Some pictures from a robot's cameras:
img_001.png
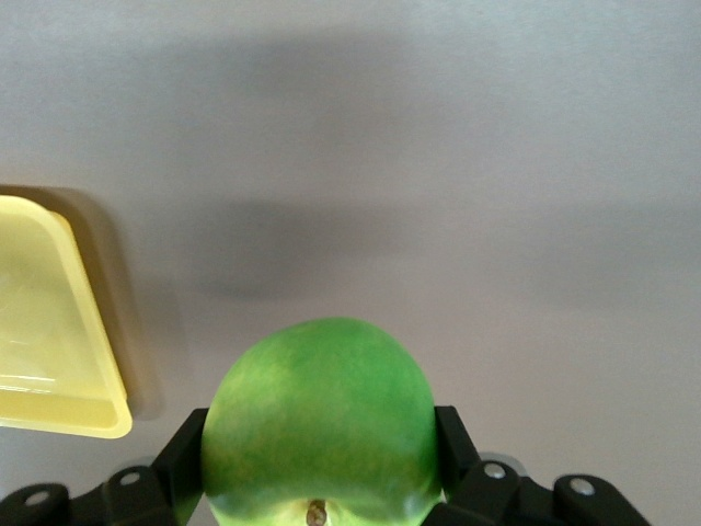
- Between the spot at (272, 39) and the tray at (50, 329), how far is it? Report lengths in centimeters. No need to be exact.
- It comes to 35 cm.
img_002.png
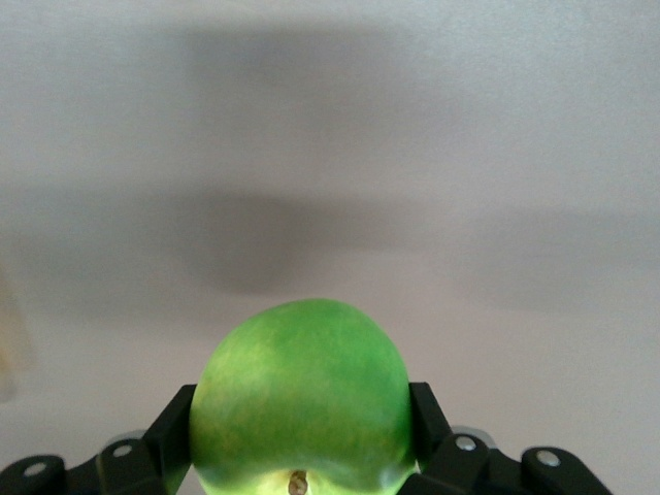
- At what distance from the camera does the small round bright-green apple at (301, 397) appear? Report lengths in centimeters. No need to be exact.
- Depth: 12 cm.
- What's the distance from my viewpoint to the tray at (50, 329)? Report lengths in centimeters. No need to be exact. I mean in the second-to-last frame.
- 41 cm.
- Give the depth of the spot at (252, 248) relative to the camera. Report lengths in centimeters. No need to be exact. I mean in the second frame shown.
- 31 cm from the camera.
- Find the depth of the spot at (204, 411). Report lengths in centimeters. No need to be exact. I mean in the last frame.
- About 13 cm from the camera.
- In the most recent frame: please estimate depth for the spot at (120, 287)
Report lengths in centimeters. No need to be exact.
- Estimated at 34 cm.
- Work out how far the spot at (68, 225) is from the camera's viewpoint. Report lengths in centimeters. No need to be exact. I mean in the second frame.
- Maybe 32 cm.
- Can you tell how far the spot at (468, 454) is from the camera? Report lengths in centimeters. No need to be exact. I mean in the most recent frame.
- Maybe 10 cm.
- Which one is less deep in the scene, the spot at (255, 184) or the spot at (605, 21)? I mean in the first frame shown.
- Closer: the spot at (605, 21)
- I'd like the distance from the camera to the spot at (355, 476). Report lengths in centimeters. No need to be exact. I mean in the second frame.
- Approximately 12 cm.
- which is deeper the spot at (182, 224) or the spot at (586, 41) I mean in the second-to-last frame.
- The spot at (182, 224) lies farther out.
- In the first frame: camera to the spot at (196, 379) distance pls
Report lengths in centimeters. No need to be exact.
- It's 42 cm away.
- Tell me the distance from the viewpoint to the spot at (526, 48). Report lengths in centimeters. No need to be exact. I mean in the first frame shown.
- Somewhere near 25 cm.
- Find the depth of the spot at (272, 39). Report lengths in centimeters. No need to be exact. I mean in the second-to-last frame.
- I'd say 27 cm.
